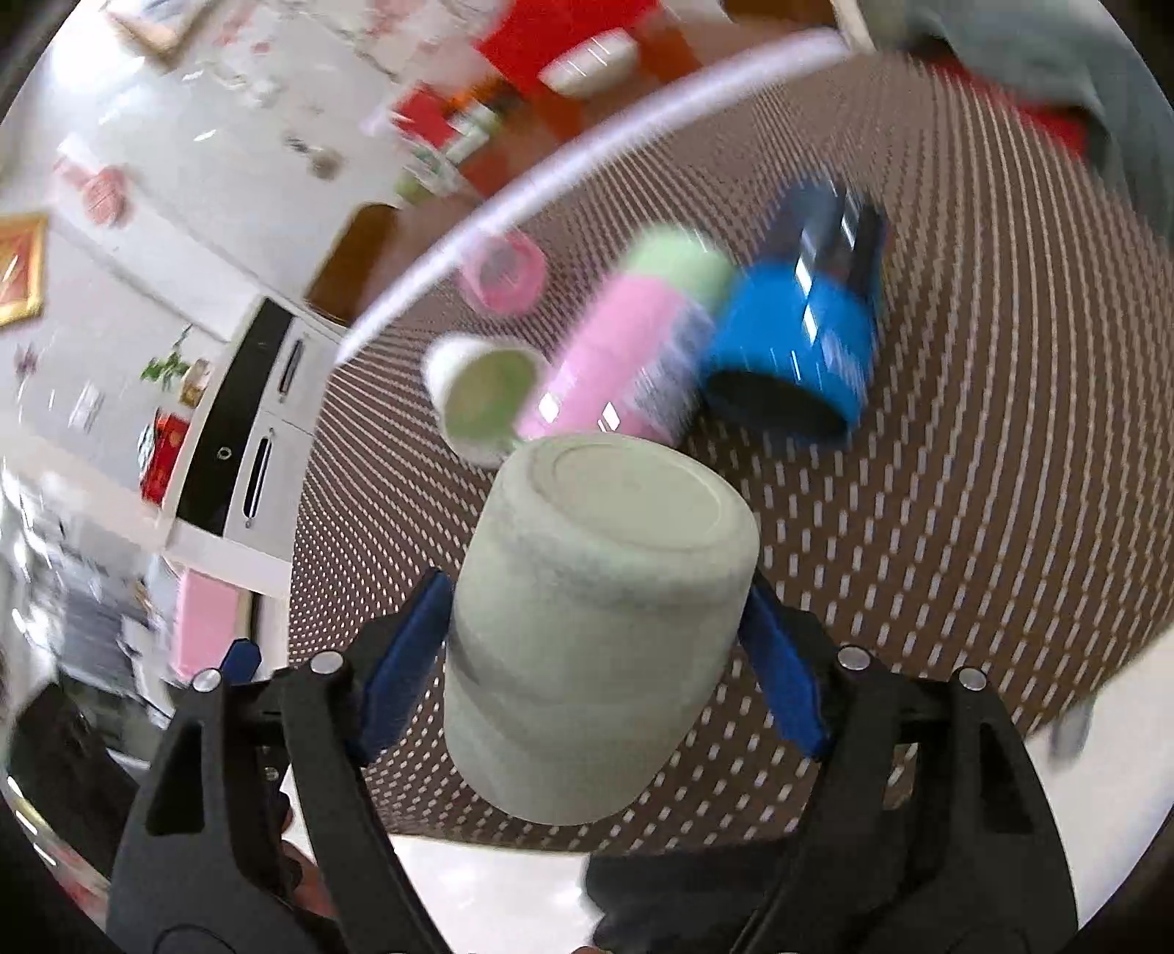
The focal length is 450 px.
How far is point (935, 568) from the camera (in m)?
0.13
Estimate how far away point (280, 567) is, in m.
1.03
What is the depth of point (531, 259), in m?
0.33
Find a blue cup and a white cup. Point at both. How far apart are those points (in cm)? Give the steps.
Blue cup: pixel (789, 362), depth ~ 13.9 cm
White cup: pixel (478, 382), depth ~ 24.9 cm
Difference across the image ~ 13.0 cm
Depth difference = 24.9 - 13.9 = 11.0 cm
Straight-line distance = sqrt(difference across the image**2 + depth difference**2) = sqrt(13.0**2 + 11.0**2) = 17.0 cm
